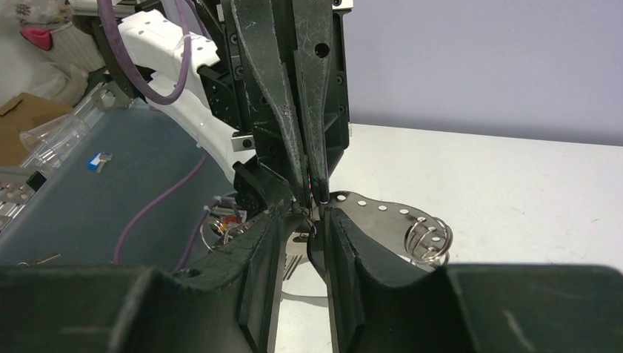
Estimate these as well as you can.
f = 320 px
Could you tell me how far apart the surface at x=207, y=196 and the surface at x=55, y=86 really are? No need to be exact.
From the surface at x=207, y=196 to the surface at x=55, y=86 it is 2299 mm.
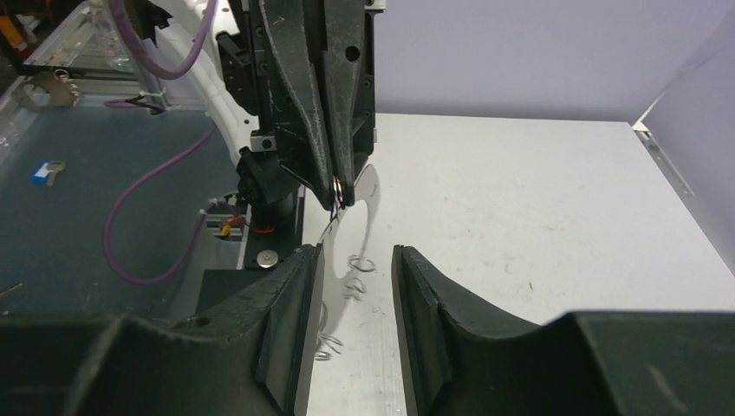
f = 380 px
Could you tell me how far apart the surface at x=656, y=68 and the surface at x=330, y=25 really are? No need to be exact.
From the surface at x=656, y=68 to the surface at x=330, y=25 it is 850 mm.
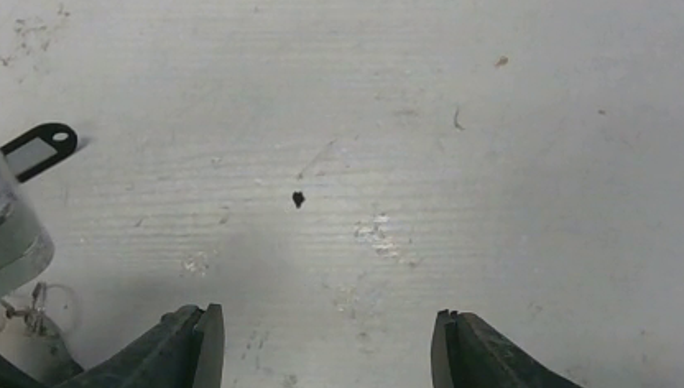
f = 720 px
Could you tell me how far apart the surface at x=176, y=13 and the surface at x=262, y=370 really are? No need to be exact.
From the surface at x=176, y=13 to the surface at x=262, y=370 it is 155 mm.
